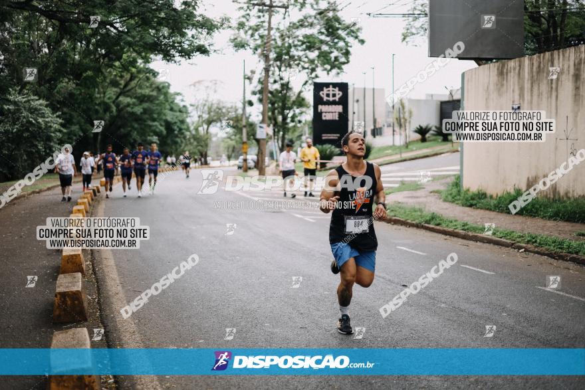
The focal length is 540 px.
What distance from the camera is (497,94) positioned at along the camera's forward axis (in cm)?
1447

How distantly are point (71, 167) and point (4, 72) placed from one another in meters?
6.02

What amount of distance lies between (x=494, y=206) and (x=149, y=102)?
38.7 m

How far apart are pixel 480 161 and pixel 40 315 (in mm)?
12556

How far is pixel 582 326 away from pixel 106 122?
4412cm

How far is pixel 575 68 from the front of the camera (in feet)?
39.0

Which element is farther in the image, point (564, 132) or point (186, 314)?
point (564, 132)

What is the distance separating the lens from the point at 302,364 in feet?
15.2

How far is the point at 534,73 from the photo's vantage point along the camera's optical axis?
43.0 ft

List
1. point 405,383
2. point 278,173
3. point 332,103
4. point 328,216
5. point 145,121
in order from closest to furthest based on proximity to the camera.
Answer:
point 405,383
point 328,216
point 332,103
point 278,173
point 145,121

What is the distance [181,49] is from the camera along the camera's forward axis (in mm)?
15805

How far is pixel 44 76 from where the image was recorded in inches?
1060

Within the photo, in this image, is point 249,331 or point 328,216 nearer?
point 249,331

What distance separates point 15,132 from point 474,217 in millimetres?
24216

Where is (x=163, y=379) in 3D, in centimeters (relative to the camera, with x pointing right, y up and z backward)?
(-105, -151, -439)

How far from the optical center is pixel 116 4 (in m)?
13.3

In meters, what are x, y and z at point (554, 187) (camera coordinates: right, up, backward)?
(6.12, 0.17, -12.53)

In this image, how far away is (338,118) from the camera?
30953 mm

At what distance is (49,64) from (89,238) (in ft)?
40.8

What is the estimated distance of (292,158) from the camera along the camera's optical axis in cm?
1934

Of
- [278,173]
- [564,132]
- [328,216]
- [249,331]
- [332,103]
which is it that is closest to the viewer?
[249,331]

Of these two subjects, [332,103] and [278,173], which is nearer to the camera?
[332,103]

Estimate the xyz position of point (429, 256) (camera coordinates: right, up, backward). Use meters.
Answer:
(2.38, -1.07, -9.35)
